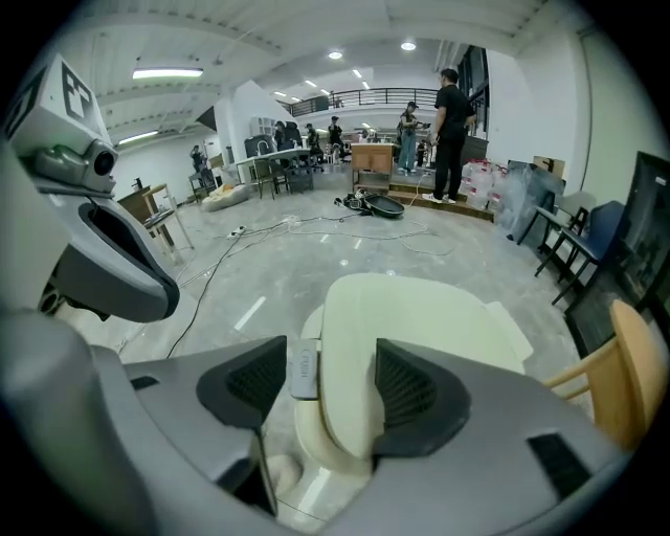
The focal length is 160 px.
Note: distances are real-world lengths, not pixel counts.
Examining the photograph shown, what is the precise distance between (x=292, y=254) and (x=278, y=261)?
10.5 cm

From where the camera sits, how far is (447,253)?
97.5 centimetres

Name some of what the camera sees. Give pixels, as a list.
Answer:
- trash bin (314, 445)
- lid (419, 315)

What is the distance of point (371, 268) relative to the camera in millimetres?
902

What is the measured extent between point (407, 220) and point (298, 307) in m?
1.34

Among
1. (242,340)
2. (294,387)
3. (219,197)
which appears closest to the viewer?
(294,387)

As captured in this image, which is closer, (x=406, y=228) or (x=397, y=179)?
(x=406, y=228)

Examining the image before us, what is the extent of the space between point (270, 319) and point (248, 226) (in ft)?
4.23

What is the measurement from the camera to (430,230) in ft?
4.15

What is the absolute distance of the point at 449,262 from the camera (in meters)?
0.90

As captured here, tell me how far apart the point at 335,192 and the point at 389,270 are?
217.3 cm

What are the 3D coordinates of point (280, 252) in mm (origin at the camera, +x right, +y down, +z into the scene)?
(-372, -78, 1096)

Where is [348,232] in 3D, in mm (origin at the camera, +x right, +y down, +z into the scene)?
(132, -254, 1284)

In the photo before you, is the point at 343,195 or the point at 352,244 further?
the point at 343,195

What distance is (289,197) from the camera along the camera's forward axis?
8.354 ft

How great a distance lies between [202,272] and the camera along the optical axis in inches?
37.70

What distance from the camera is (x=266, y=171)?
92.18 inches

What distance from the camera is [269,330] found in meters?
0.61
